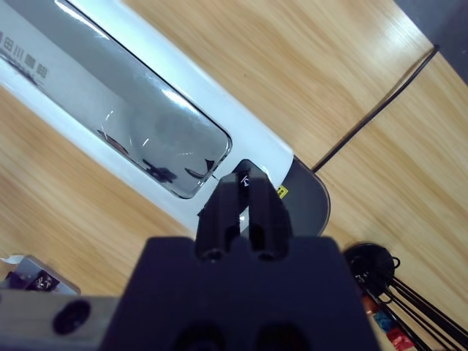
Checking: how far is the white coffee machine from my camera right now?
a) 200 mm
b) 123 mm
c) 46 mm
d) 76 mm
b
